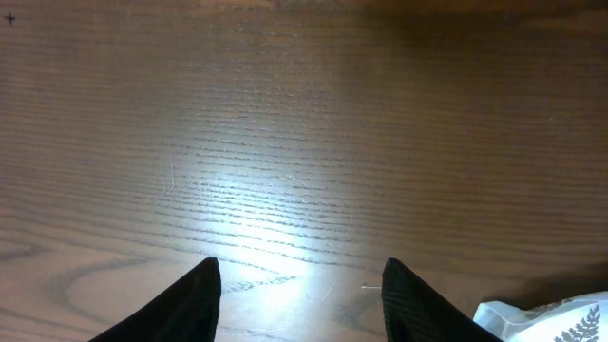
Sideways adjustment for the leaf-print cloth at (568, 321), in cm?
right by 17.8
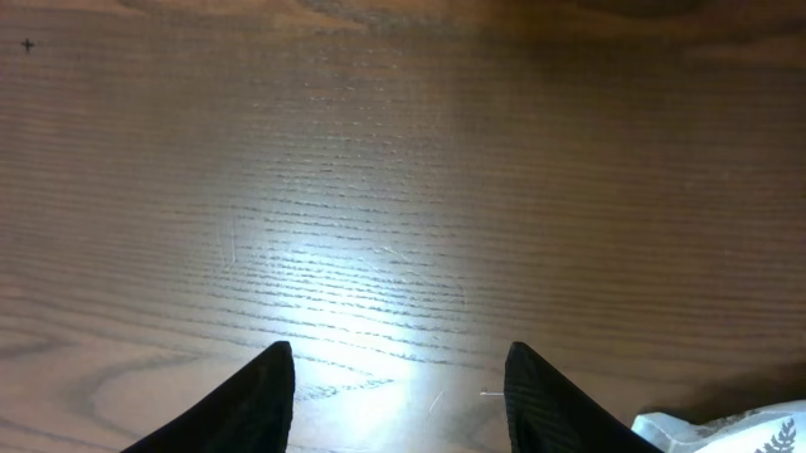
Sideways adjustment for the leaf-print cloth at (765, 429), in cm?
right by 18.2
